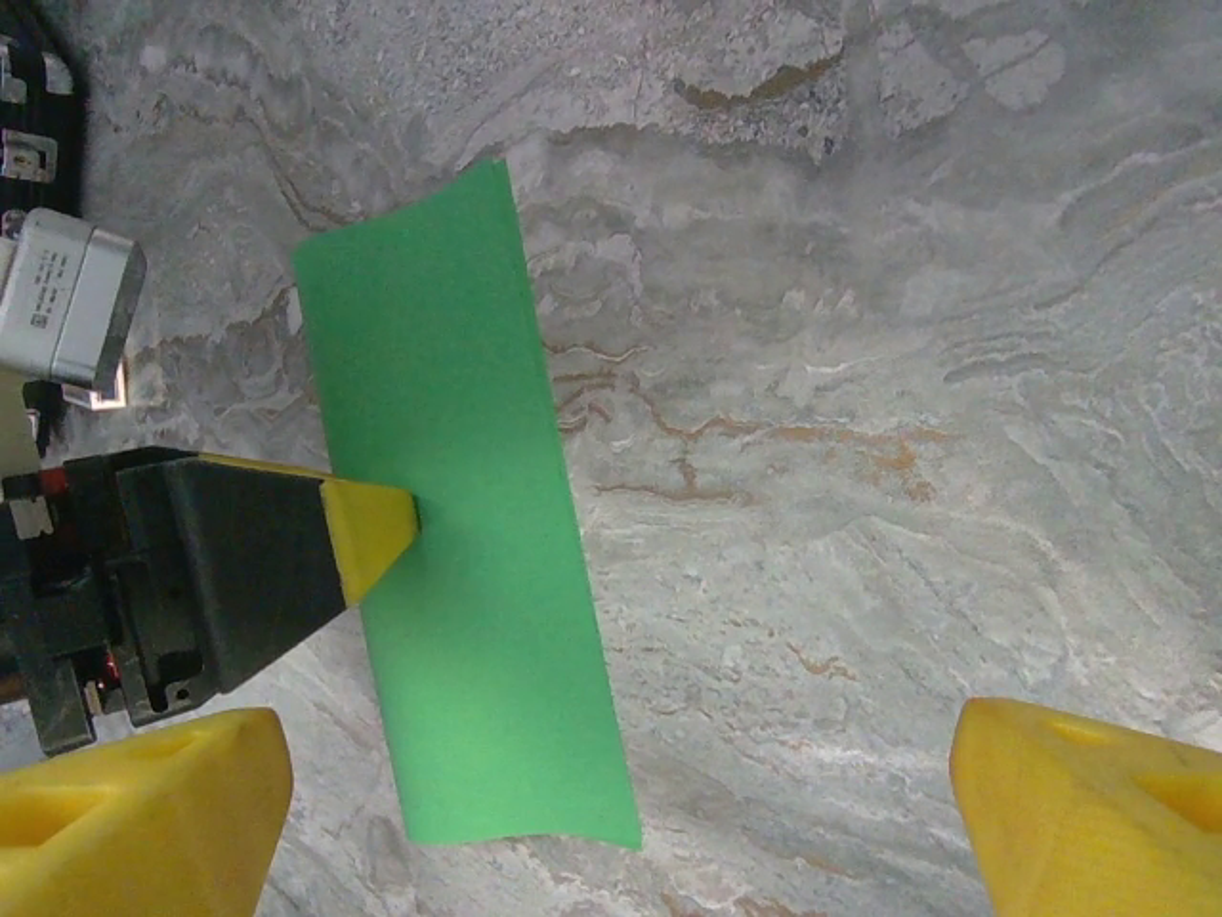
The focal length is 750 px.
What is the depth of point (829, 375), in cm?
15.4
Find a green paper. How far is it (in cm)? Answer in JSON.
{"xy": [417, 304], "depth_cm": 23.3}
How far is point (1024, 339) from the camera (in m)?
0.129
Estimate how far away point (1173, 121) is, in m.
0.113
